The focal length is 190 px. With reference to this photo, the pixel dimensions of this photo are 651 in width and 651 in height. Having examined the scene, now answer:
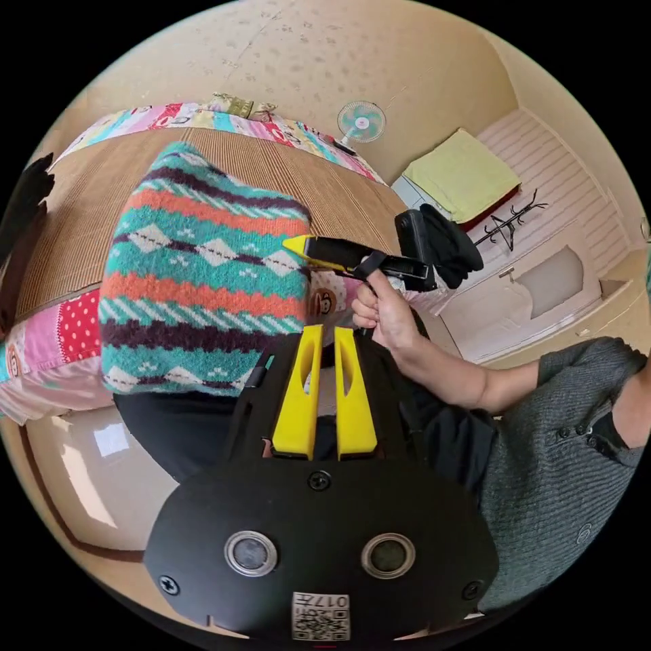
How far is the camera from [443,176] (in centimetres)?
182.2

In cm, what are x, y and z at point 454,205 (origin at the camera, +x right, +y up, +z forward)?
(168.6, 167.2, 187.4)

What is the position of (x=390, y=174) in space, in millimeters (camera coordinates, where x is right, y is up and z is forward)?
(987, 2449, 2289)

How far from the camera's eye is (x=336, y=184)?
89.1cm

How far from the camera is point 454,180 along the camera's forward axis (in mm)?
1756

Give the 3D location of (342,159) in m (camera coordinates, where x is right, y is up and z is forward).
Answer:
(0.121, 1.435, 1.210)

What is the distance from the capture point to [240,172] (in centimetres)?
53.6

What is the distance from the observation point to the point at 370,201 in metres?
1.04

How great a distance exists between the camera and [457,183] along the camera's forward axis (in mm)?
1742

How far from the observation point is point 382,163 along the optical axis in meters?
2.06

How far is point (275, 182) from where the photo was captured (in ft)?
2.03

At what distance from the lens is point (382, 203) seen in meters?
1.14
